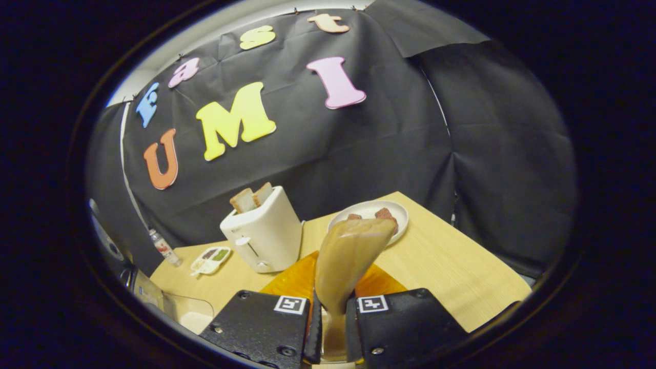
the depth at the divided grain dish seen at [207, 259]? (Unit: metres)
0.411 metres
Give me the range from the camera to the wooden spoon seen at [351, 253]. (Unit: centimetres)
6.6 centimetres
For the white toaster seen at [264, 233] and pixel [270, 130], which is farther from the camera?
pixel [270, 130]
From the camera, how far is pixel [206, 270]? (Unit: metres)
0.343 metres
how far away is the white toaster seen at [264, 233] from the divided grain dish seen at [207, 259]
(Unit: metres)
0.374 metres
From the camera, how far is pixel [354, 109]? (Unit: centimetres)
58.3 centimetres
